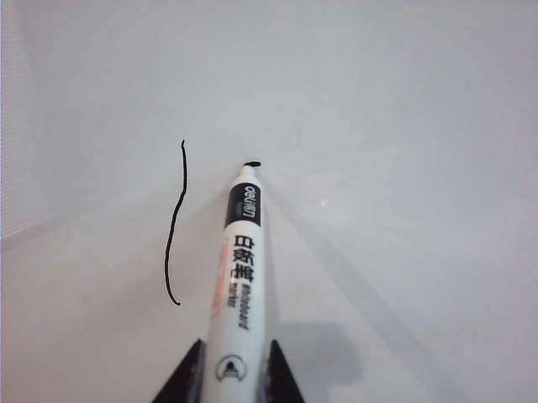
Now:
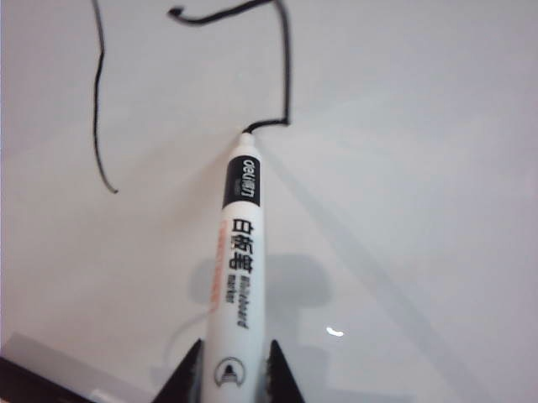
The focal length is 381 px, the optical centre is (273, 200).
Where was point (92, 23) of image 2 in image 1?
[179, 169]
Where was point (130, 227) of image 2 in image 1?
[191, 336]
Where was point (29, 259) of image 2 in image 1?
[88, 355]
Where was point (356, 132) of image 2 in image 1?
[415, 274]
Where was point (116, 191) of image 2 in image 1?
[181, 303]
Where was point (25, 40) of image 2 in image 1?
[118, 177]
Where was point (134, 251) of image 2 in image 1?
hidden
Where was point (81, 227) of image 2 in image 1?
[143, 332]
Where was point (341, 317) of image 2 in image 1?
out of view
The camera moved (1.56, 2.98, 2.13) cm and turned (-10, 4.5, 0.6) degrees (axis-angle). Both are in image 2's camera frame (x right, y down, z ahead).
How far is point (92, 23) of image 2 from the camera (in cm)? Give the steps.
Same point in image 1: (179, 169)
Lens distortion: small
With the camera's turn undone = (179, 169) rotated by (10, -4.5, -0.6) degrees = (142, 100)
Disparity in y = 100 − 23 = 77 px
Pixels from centre = 100 − 200 = -100 px
Depth = (focal length × move down − pixels from centre × move ahead) / disparity = (381 × 2.98 − (-100) × 2.13) / 77 = (1135.38 − (-213)) / 77 = 1348.38 / 77 = 17.5 cm
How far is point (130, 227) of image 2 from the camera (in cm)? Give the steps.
Same point in image 1: (191, 336)
Lens distortion: small
With the camera's turn undone = (191, 336) rotated by (10, -4.5, -0.6) degrees = (165, 268)
Disparity in y = 268 − 227 = 41 px
Pixels from centre = 268 − 200 = 68 px
Depth = (focal length × move down − pixels from centre × move ahead) / disparity = (381 × 2.98 − 68 × 2.13) / 41 = (1135.38 − 144.84) / 41 = 990.54 / 41 = 24.2 cm
